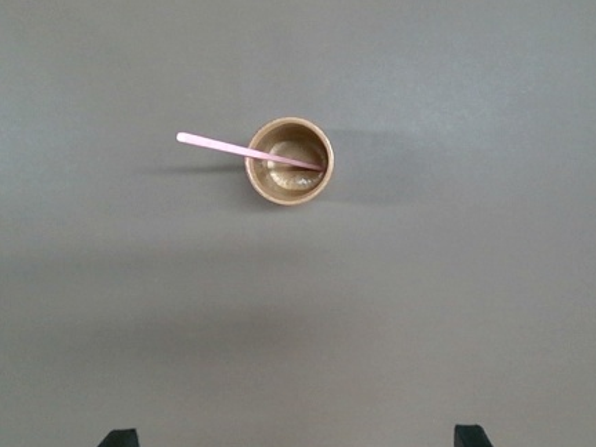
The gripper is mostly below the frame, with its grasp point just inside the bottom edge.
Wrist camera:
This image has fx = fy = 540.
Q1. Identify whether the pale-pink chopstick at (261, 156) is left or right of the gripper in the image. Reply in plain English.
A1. To reach the pale-pink chopstick at (261, 156), the hand has to go left.

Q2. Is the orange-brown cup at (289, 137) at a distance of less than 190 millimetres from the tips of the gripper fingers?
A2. Nope

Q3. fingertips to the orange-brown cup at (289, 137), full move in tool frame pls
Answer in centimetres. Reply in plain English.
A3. Using the gripper's own axes, the move from the fingertips to the orange-brown cup at (289, 137) is 3.2 centimetres to the left, 12.4 centimetres up and 42.5 centimetres forward.

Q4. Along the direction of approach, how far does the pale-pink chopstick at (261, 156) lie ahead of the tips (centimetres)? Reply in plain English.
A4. Moving straight along its axis, the tool tip reaches the level of the pale-pink chopstick at (261, 156) after 40.9 centimetres.

